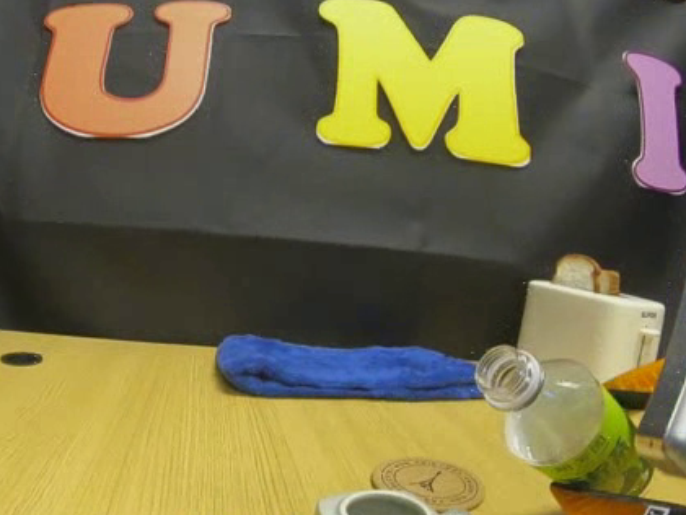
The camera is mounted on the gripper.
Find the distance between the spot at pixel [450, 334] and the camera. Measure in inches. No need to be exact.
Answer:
29 in.
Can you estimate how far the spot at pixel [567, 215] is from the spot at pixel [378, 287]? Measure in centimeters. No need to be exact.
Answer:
33 cm.
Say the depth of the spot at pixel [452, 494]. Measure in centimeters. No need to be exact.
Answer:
33 cm.
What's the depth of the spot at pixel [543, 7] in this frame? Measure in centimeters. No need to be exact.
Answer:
78 cm.
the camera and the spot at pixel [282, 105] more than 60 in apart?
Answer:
No.
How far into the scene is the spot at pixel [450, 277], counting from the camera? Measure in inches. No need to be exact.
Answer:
29 in.
